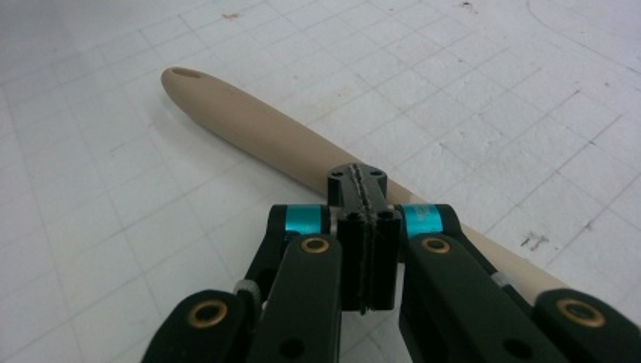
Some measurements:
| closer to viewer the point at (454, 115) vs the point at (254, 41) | point at (454, 115) |
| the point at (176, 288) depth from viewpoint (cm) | 10.7 |
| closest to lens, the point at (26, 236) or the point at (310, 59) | point at (26, 236) |
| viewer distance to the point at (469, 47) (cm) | 16.8 |
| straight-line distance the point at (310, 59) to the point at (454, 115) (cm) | 7.5 |
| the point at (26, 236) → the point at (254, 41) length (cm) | 13.3 |
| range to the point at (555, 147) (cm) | 13.2 |
